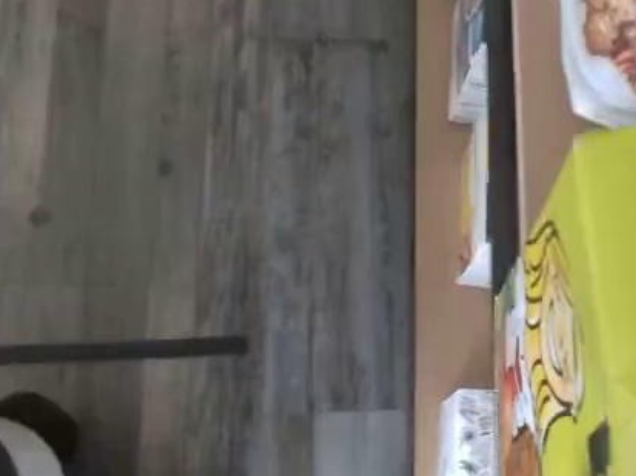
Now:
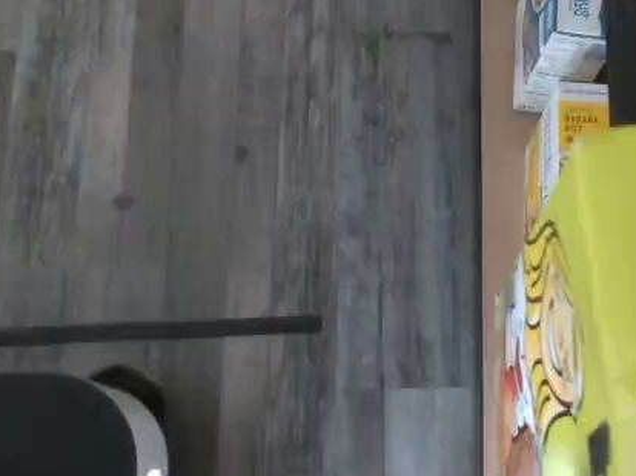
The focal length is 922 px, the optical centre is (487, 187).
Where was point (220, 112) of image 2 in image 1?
[143, 123]
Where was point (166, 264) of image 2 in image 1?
[84, 284]
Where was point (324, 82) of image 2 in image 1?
[254, 91]
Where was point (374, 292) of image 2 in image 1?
[304, 311]
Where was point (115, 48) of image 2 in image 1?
[33, 56]
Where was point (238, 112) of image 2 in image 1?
[163, 123]
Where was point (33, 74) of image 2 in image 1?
out of view
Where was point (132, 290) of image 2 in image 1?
[47, 311]
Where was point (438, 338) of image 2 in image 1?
[371, 358]
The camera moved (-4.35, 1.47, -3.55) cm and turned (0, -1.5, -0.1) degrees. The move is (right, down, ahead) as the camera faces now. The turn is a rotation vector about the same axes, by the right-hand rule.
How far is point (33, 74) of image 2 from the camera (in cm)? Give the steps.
In image 1: out of view, so can't triangulate
Depth: about 106.9 cm
